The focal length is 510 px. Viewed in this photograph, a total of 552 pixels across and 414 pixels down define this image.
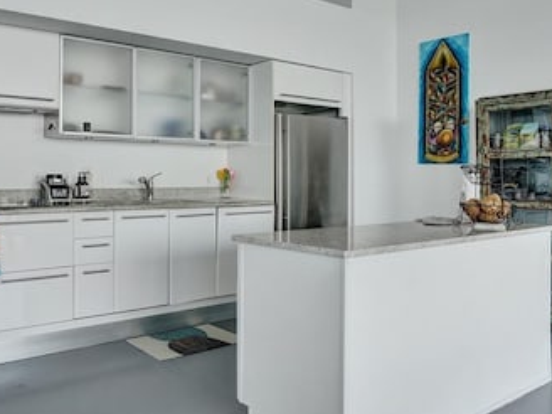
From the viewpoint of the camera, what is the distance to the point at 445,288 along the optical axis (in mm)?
2422

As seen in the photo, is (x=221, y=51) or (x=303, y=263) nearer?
(x=303, y=263)

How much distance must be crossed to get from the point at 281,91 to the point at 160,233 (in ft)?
5.44

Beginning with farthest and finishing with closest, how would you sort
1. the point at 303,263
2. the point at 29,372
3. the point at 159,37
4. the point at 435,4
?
the point at 435,4 → the point at 159,37 → the point at 29,372 → the point at 303,263

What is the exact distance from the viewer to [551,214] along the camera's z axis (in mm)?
4192

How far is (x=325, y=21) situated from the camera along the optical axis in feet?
15.4

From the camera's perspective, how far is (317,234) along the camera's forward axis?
242cm

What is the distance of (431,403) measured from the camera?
2.40 meters

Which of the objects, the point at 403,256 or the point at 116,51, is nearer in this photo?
the point at 403,256

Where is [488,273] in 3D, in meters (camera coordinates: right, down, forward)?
(1.00, 0.31, 2.71)

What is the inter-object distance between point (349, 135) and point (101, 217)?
2626 mm

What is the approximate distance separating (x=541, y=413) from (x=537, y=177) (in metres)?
2.05

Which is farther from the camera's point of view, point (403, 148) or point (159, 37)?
point (403, 148)

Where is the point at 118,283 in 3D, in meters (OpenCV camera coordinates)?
(-1.08, 0.52, 3.40)

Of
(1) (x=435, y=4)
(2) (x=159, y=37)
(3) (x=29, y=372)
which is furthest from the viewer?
(1) (x=435, y=4)

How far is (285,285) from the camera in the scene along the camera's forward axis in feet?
7.13

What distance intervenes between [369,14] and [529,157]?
6.62 feet

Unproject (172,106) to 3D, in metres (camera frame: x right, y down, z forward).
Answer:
(-0.85, -0.82, 4.04)

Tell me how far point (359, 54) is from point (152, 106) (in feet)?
7.23

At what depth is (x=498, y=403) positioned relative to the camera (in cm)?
284

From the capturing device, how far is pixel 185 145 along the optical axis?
4459mm

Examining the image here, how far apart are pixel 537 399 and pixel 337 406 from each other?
150 centimetres

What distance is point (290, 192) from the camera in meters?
4.44
